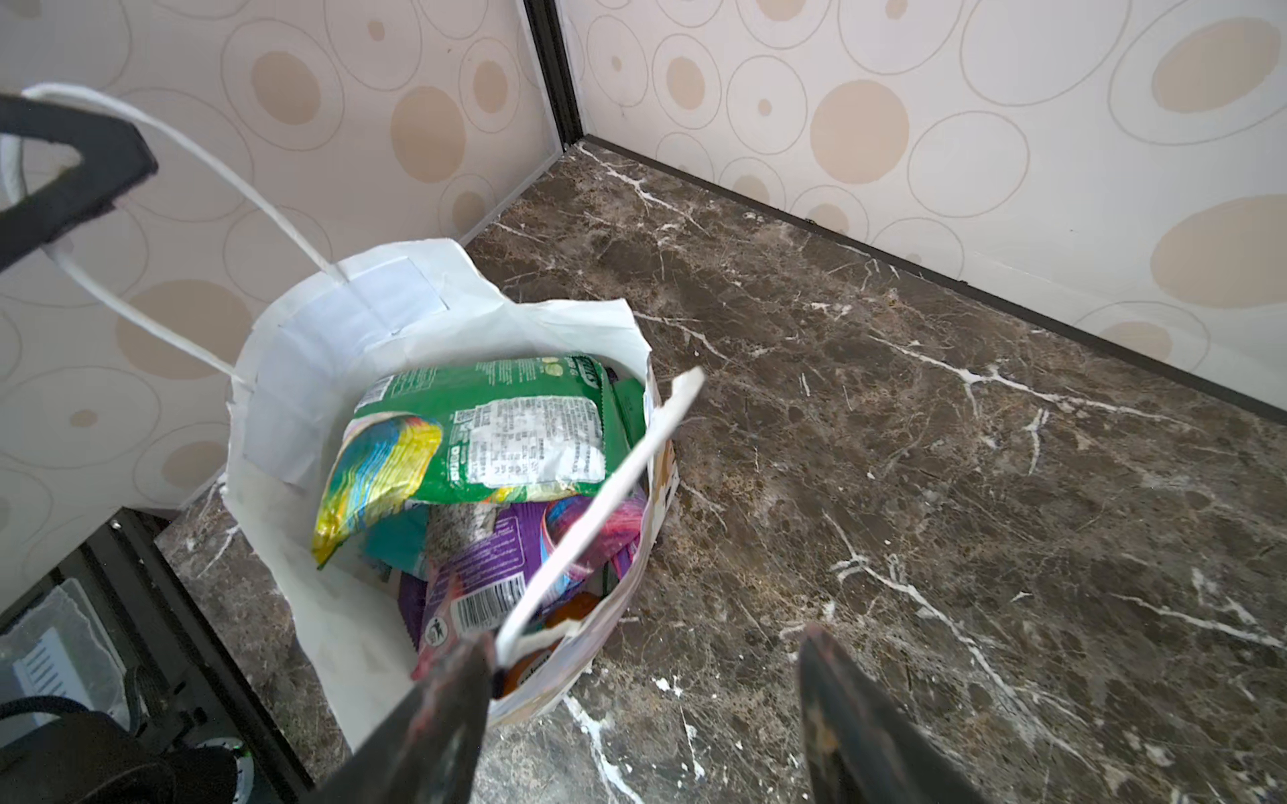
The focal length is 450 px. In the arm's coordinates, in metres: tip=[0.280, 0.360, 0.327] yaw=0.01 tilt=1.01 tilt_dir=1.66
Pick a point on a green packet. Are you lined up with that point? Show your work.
Green packet: pixel (498, 431)
Going straight down, the gripper lands at: (687, 676)
Gap right in the picture ≈ -0.077 m
Gap up in the picture ≈ 0.094 m
Picture right, in the arm's axes = (cos(yaw), sin(yaw)) = (cos(0.01), sin(0.01)) = (1.000, 0.010)
Picture up, in the arm's axes = (-sin(yaw), cos(yaw)) = (-0.010, 1.000)
Move = gap right × picture right + gap up × picture up = -0.077 × (1.000, 0.010) + 0.094 × (-0.010, 1.000) = (-0.078, 0.093) m
New position = tip + move = (0.280, 0.360) + (-0.078, 0.093) = (0.202, 0.453) m
Distance to move = √((-0.078)² + 0.093²) = 0.121 m
Lined up (within 0.02 m)? 0.121 ≥ 0.02, so no
